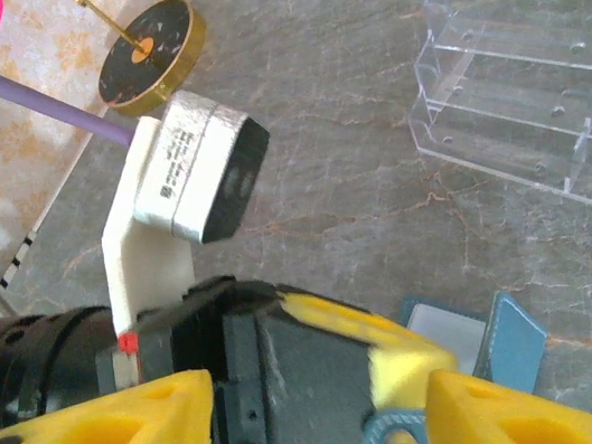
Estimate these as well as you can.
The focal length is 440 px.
Pixel (378, 202) or pixel (179, 228), farther from camera?
Answer:
Pixel (378, 202) is the farther one.
farther from camera: pixel (223, 414) or pixel (384, 35)?
Answer:
Pixel (384, 35) sits farther back.
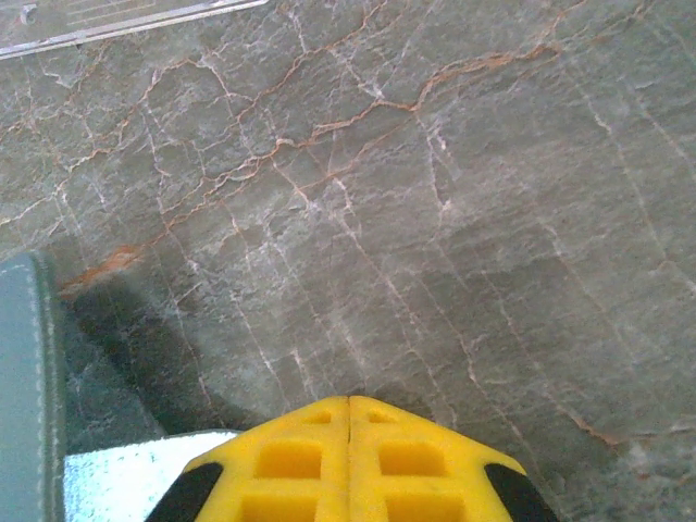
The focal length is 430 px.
Pixel (212, 326) or pixel (3, 251), farther from camera?
Answer:
Pixel (3, 251) is the farther one.
